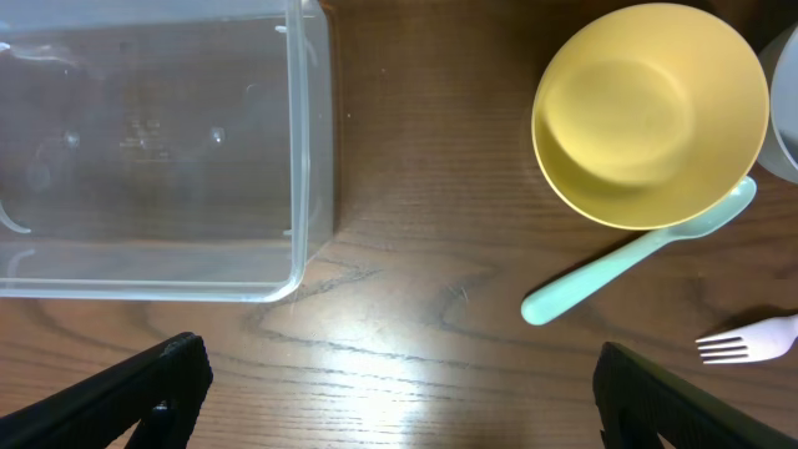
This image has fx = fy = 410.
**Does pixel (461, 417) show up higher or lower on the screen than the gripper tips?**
lower

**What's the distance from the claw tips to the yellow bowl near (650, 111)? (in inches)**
9.9 in

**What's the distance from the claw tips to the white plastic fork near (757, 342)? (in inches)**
11.3 in

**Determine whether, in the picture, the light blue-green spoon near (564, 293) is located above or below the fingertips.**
above

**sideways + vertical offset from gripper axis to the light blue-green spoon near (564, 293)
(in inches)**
4.4 in right, 3.4 in down

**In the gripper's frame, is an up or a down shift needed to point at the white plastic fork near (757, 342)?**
down

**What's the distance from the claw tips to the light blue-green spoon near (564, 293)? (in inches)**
8.3 in

